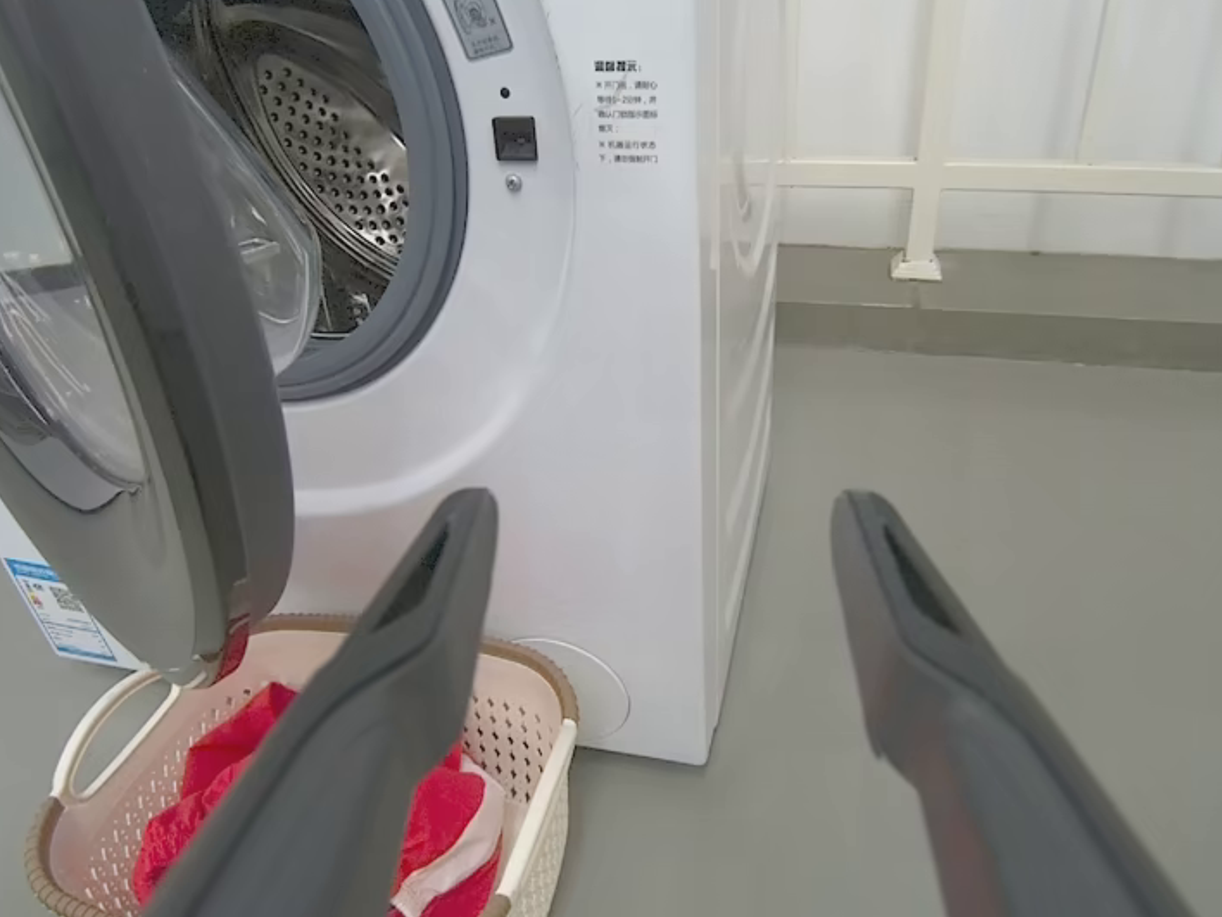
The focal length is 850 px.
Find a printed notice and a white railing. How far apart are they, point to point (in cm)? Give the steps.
Printed notice: at (627, 90), depth ≈ 39.0 cm
White railing: at (934, 173), depth ≈ 123.6 cm
Offset in the image plane ≈ 50.6 cm
Depth offset = 123.6 - 39.0 = 84.6 cm
Distance = √(offset in the image plane² + depth offset²) = √(50.6² + 84.6²) = 98.6 cm
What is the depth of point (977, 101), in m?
1.218
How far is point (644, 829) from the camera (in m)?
0.621
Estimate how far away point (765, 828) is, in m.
0.619
